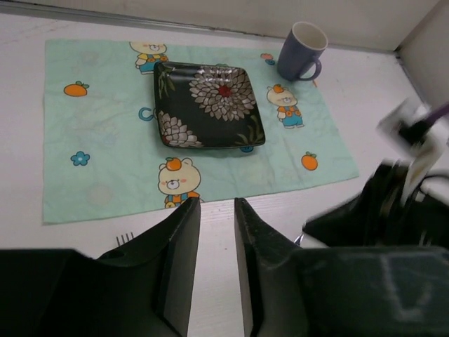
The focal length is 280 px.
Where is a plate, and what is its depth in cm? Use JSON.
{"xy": [206, 109], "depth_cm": 52.1}
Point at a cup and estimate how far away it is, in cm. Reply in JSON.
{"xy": [306, 42], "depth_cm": 58.9}
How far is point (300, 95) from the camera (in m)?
0.621
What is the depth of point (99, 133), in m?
0.448
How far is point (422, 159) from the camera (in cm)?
21.1
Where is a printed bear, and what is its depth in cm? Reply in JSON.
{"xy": [179, 178], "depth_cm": 45.2}
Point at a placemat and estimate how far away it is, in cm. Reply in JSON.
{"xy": [109, 168], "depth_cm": 42.7}
